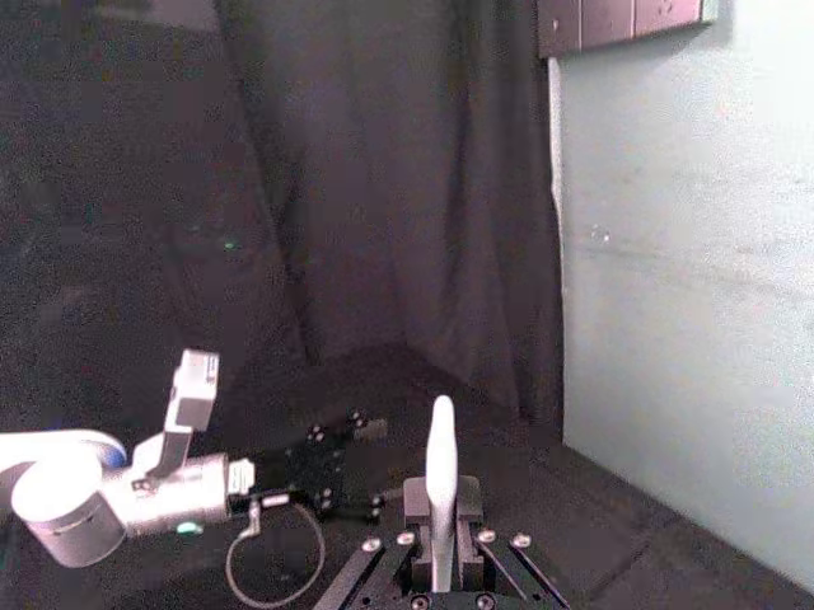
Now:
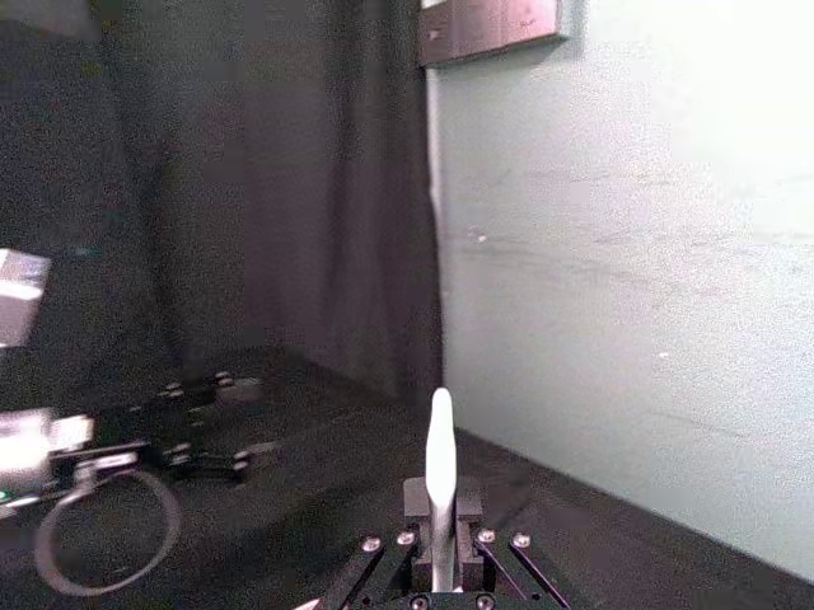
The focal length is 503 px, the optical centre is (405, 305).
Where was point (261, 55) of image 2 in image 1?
[379, 69]
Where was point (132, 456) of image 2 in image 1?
[289, 497]
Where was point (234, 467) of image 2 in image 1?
[370, 513]
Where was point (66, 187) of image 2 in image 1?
[217, 214]
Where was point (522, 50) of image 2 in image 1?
[656, 38]
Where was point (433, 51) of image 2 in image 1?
[555, 42]
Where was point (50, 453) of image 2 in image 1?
[228, 495]
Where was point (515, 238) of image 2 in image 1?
[643, 240]
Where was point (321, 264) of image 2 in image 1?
[440, 266]
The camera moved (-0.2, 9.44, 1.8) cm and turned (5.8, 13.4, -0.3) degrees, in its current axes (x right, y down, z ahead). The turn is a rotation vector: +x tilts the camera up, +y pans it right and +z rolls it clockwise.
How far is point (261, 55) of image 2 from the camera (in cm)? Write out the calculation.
Match in image 1: (379, 69)
Lens distortion: small
Corrected for the turn = (379, 69) rotated by (-5.8, -13.4, 0.3) degrees = (262, 120)
Shift in y = 120 - 55 = 65 px
Pixels from centre = 120 - 305 = -185 px
Depth = (focal length · move down - pixels from centre · move ahead) / shift = (503 · 9.44 - (-185) · 1.8) / 65 = (4748.32 - (-333)) / 65 = 5081.32 / 65 = 78.2 cm
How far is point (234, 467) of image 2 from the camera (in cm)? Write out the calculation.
Match in image 1: (370, 513)
Lens distortion: small
Corrected for the turn = (370, 513) rotated by (-5.8, -13.4, 0.3) degrees = (241, 587)
Shift in y = 587 - 467 = 120 px
Pixels from centre = 587 - 305 = 282 px
Depth = (focal length · move down - pixels from centre · move ahead) / shift = (503 · 9.44 - 282 · 1.8) / 120 = (4748.32 - 507.6) / 120 = 4240.72 / 120 = 35.3 cm
